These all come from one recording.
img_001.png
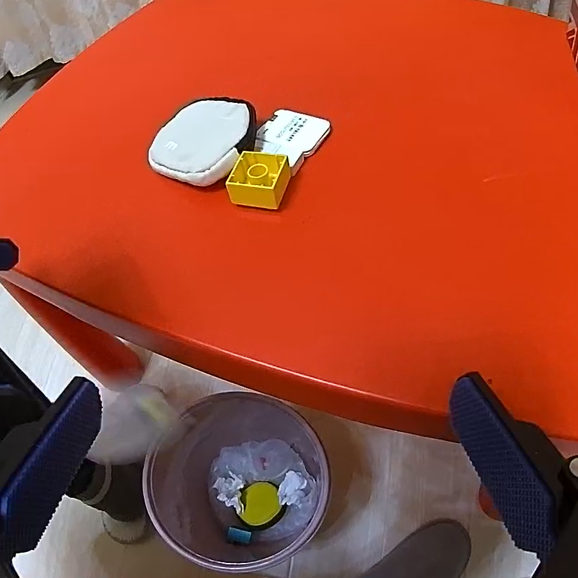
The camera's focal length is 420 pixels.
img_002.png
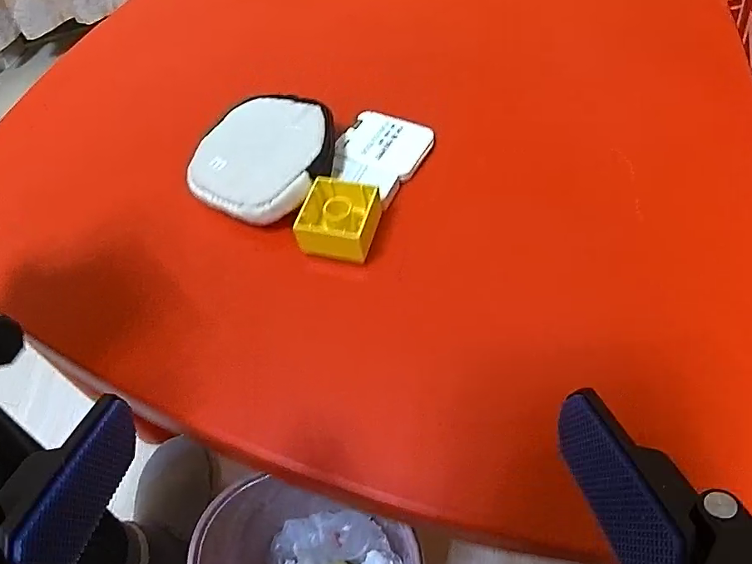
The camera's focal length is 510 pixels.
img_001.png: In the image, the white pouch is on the left.
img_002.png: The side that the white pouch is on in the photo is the left.
